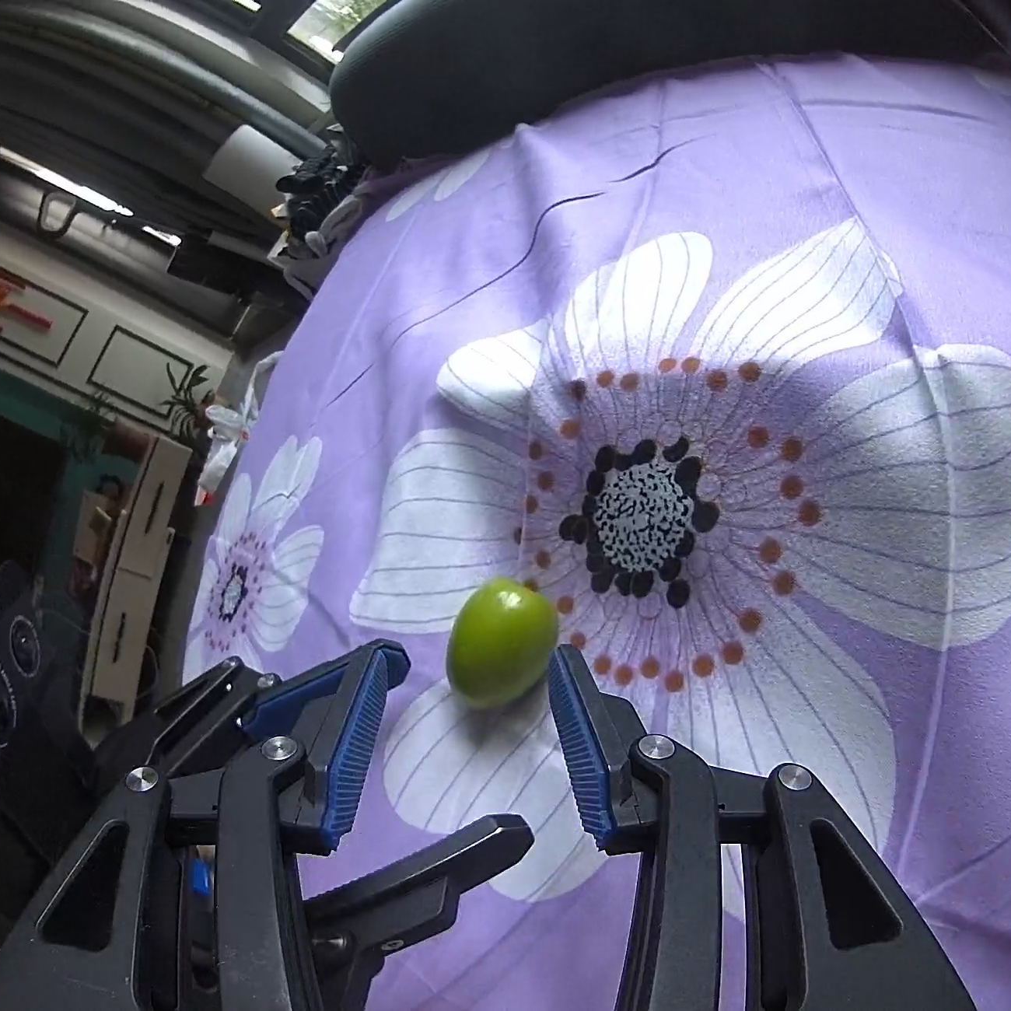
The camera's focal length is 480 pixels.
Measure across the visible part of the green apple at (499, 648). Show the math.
True size ≈ 4.1 cm
Edge pixels: (477, 707), (523, 585)
Size in the image = √((523 - 477)² + (707 - 585)²) = 130 px
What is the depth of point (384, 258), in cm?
36.2
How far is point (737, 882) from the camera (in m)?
0.088
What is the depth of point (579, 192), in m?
0.204
